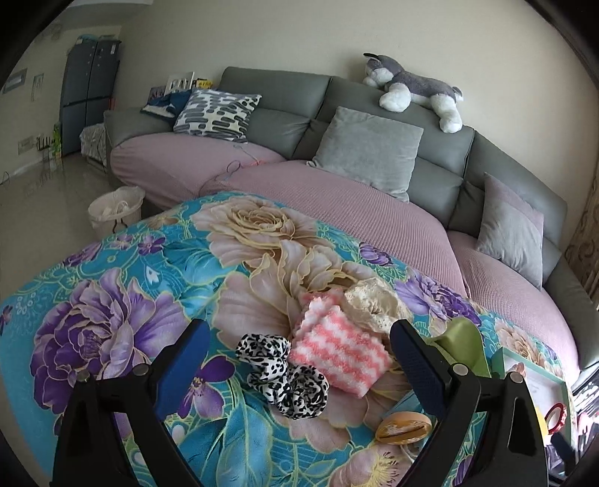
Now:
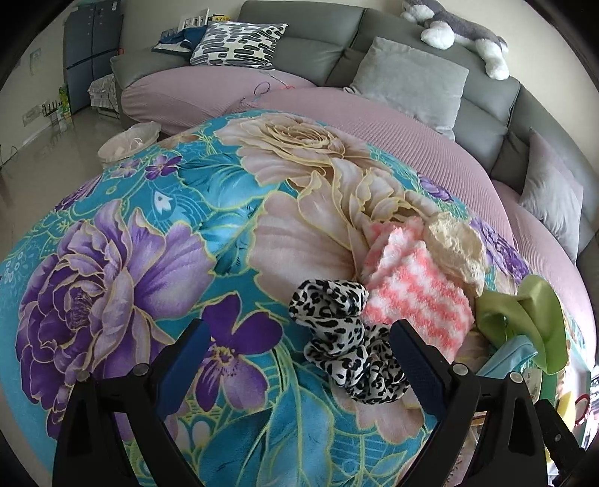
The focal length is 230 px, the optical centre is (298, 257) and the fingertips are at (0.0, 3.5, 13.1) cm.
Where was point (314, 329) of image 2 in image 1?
[251, 364]
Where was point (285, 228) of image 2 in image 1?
[239, 300]
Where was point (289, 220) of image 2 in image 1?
[243, 294]
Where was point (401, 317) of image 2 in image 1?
[321, 360]
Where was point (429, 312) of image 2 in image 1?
[345, 356]
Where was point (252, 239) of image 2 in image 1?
[216, 307]
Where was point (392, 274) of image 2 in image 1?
[311, 330]
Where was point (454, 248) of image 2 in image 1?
[371, 307]
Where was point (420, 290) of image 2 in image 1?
[338, 341]
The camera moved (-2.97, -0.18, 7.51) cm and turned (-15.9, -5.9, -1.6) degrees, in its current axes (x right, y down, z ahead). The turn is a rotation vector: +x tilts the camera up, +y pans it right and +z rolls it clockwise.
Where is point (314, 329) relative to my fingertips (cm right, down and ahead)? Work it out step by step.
Same point in image 1: (251, 364)
Lens distortion: too large to triangulate
Depth ≈ 11.3 cm
Right of the camera ≈ 0.8 cm
Down from the camera ≈ 3.7 cm
Offset = (right, down, depth) - fingertips = (0.8, 3.7, 11.3) - (0.0, 3.5, 13.1) = (0.8, 0.2, -1.8) cm
Would closing now pinch that exact spot? yes
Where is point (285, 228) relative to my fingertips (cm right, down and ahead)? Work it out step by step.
Same point in image 1: (239, 300)
Lens distortion: too large to triangulate
Depth ≈ 18.7 cm
Right of the camera = (x - centre x) × depth / focal length = (285 - 298) × 18.7 / 230 = -1.1 cm
Down from the camera = (y - centre y) × depth / focal length = (228 - 257) × 18.7 / 230 = -2.4 cm
Offset = (right, down, depth) - fingertips = (-1.1, -2.4, 18.7) - (0.0, 3.5, 13.1) = (-1.1, -5.9, 5.6) cm
Would closing now pinch that exact spot? no
